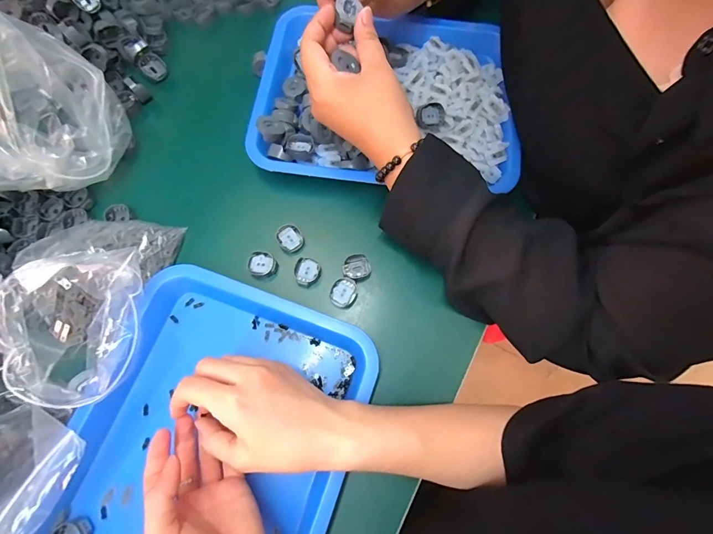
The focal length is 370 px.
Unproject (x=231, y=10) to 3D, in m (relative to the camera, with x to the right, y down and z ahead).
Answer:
(-0.160, -0.328, 0.473)

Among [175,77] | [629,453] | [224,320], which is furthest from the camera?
[175,77]

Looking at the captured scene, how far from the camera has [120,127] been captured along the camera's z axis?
0.399 m

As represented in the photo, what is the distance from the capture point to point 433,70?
42.1cm

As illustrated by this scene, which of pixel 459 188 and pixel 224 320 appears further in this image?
pixel 224 320

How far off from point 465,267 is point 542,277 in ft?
0.198

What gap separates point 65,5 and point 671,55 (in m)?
0.584

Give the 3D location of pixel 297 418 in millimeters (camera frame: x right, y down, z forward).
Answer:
(-41, 106, 258)

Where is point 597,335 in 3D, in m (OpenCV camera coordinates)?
(0.187, 0.053, 0.288)

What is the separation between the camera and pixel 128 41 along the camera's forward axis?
0.433 metres

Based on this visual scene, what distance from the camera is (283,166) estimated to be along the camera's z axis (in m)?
0.383

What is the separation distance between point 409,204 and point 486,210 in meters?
0.064

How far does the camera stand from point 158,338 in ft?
1.148

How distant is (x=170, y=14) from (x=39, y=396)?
1.505 feet

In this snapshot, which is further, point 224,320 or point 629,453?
point 224,320

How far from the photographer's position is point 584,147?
0.962ft

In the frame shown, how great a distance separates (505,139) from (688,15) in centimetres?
16.7

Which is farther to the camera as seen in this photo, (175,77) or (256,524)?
(175,77)

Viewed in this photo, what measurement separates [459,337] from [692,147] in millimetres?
235

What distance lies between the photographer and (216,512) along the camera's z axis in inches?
10.75

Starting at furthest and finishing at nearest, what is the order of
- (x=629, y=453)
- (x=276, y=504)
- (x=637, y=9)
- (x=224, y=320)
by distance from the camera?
1. (x=224, y=320)
2. (x=276, y=504)
3. (x=637, y=9)
4. (x=629, y=453)

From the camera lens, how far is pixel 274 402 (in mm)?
256

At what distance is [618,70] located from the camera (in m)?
0.264
